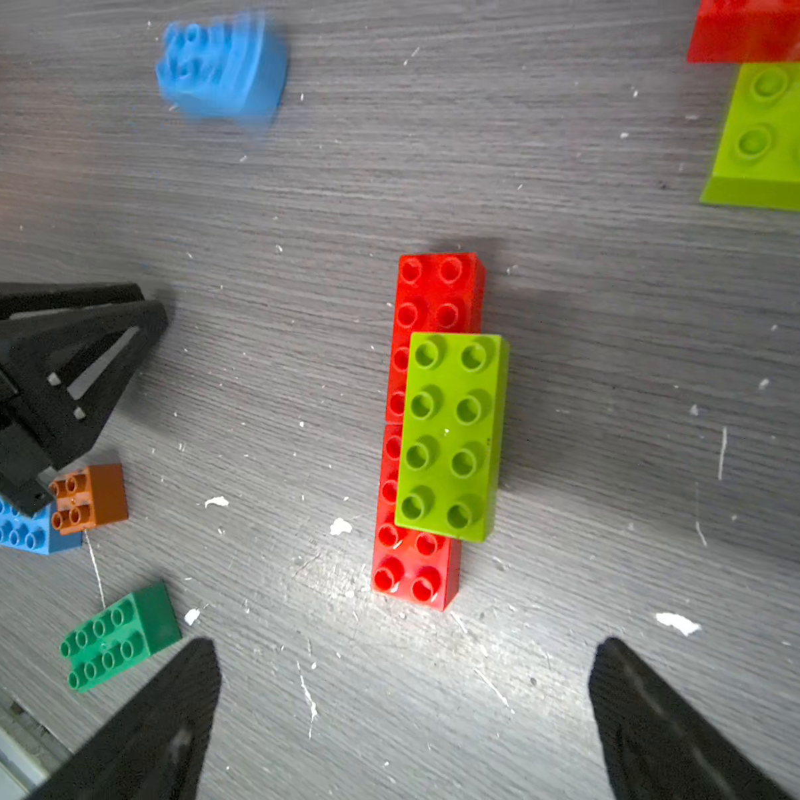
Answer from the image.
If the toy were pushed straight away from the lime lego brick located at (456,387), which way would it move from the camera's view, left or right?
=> Left
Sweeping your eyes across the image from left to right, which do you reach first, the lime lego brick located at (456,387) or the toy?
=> The toy
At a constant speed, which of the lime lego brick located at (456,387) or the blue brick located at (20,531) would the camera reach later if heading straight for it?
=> The blue brick
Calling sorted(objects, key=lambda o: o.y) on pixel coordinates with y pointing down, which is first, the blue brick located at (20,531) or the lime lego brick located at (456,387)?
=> The lime lego brick
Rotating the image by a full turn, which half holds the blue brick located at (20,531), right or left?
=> Left
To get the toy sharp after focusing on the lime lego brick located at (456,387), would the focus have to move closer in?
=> No
